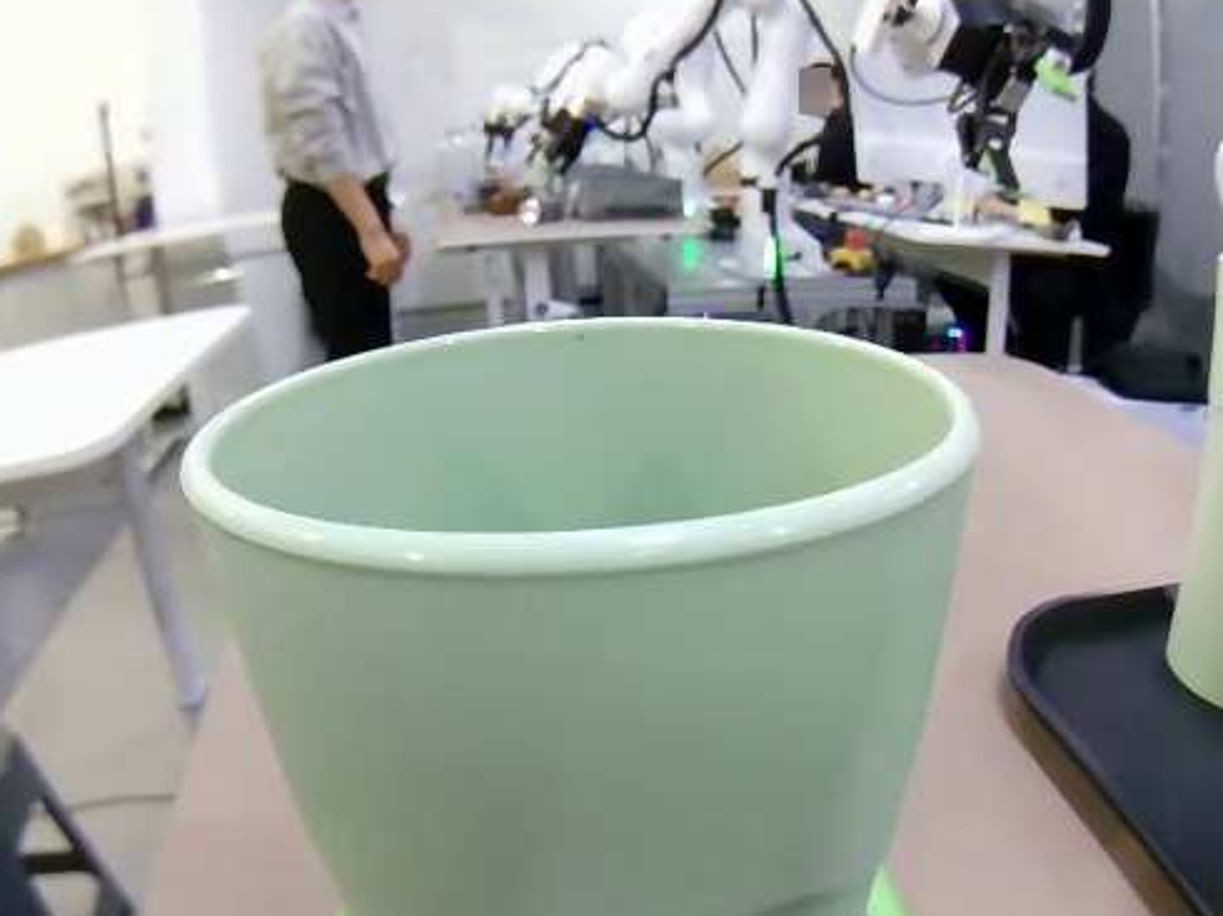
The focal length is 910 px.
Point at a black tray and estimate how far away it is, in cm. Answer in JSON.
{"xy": [1181, 769], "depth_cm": 25.3}
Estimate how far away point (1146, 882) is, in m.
0.218
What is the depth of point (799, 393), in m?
0.113
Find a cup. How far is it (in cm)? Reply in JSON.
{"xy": [582, 595], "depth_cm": 6.0}
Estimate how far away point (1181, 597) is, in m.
0.296
